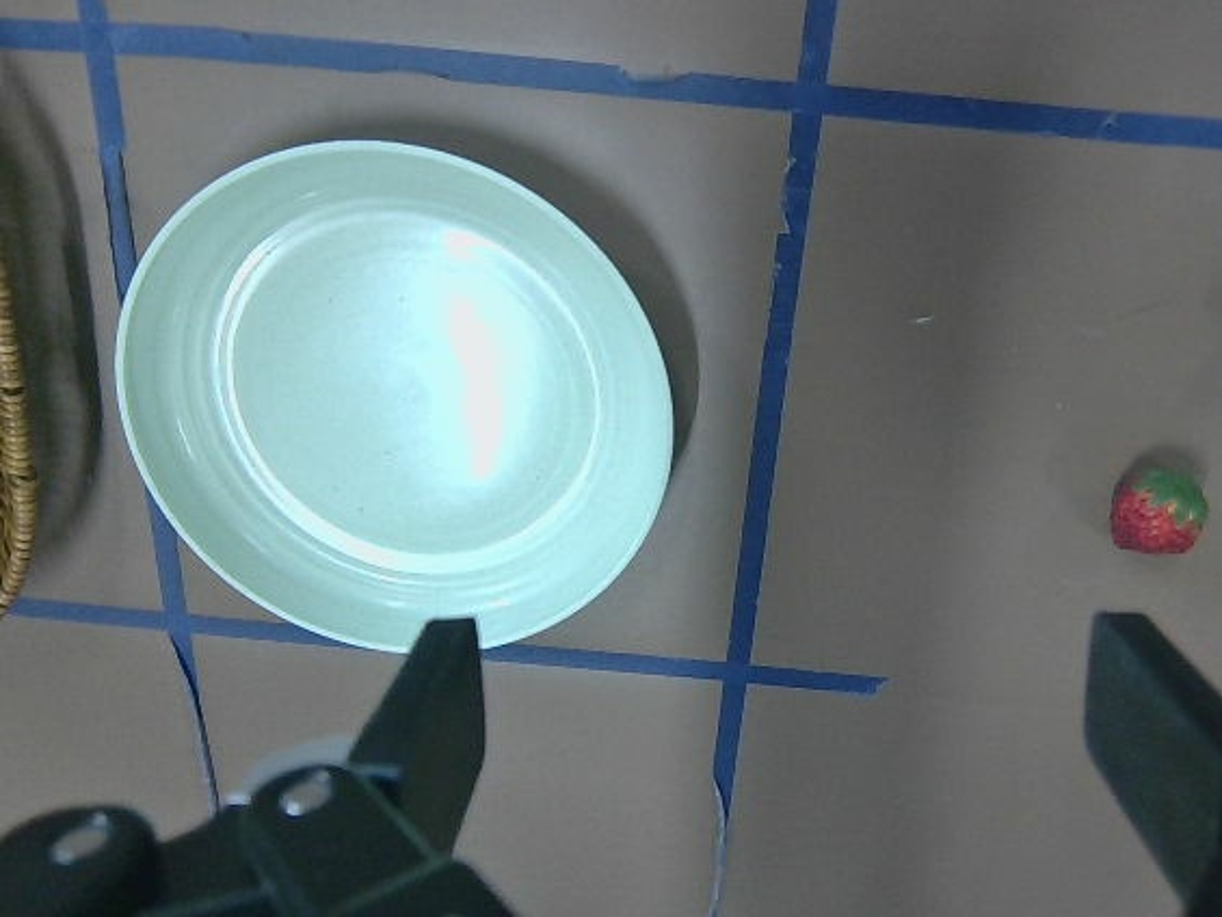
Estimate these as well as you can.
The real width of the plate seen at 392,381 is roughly 7.7 in.
